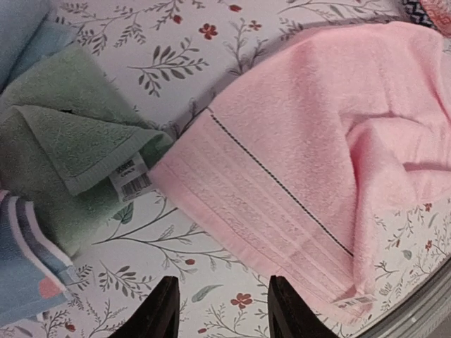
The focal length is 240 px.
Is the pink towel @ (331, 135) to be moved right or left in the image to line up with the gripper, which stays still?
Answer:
left
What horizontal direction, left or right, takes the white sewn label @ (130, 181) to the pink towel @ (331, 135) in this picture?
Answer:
right
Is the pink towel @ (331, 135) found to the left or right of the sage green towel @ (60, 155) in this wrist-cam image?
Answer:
right
